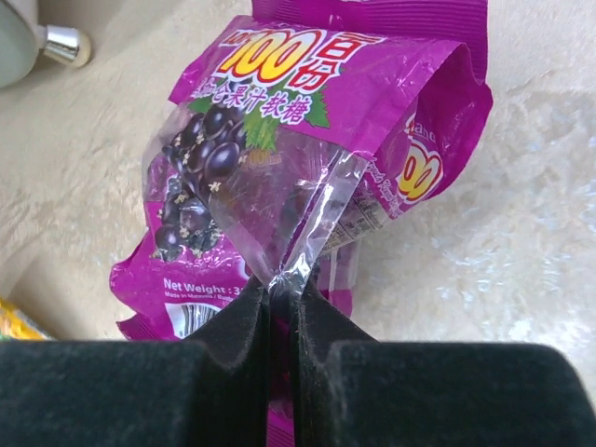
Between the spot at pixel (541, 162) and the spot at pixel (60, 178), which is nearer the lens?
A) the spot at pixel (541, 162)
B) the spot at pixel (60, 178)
A

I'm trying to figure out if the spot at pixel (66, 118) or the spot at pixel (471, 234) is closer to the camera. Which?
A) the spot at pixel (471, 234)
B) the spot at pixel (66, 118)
A

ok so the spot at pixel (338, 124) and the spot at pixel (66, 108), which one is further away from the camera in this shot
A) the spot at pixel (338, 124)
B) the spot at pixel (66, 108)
B

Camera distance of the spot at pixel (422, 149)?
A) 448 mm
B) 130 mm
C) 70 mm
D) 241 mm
B

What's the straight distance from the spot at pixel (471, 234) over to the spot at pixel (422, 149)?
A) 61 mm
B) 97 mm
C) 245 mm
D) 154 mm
B

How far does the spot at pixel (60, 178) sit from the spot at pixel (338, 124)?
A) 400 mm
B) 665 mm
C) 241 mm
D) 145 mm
C

